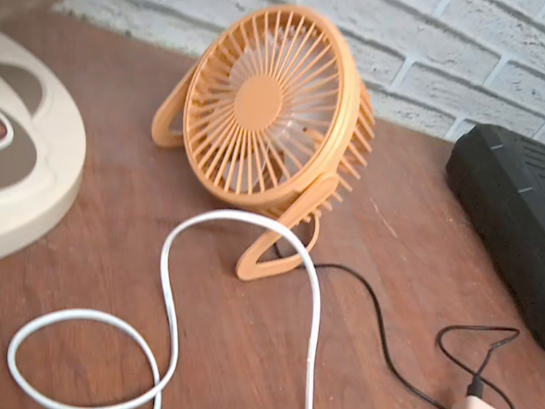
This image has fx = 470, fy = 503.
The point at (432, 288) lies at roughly 0.418 meters from the camera.
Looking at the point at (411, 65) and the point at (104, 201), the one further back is the point at (411, 65).
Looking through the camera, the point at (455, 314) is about 0.407 meters away.
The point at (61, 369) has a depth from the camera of 0.239 meters.
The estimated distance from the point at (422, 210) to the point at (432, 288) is 0.109 meters.
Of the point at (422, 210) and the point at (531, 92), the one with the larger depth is the point at (531, 92).
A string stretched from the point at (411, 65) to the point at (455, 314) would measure 0.343 meters.
